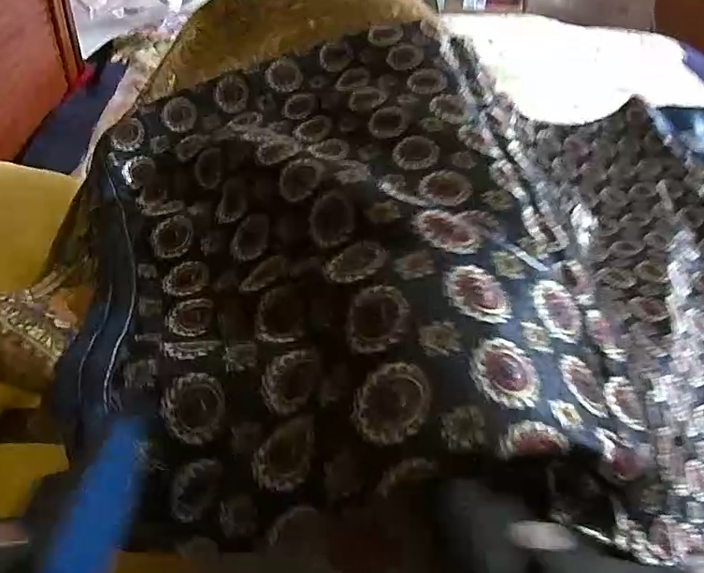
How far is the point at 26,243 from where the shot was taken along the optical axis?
0.328 metres

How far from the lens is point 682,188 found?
0.279 meters

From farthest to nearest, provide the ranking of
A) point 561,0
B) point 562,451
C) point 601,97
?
point 561,0 > point 601,97 > point 562,451

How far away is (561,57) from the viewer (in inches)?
46.13

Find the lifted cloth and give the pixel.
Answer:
(377,291)

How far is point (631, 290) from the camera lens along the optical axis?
226 mm

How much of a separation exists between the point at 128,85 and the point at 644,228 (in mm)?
943

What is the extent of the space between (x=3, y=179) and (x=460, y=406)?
1.222 feet

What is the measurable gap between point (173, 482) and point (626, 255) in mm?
213

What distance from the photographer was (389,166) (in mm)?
187

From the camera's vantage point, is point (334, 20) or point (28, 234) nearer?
point (334, 20)

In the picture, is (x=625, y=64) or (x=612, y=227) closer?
(x=612, y=227)

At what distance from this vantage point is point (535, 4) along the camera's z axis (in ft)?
6.294

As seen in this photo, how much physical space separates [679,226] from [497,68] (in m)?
0.949

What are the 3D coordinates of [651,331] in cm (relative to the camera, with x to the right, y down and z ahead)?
(11.9, 1.8, 20.7)

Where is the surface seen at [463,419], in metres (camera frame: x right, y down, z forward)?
(0.022, 0.026, 0.111)

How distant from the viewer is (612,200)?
10.78 inches

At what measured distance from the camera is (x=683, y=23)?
1.804m
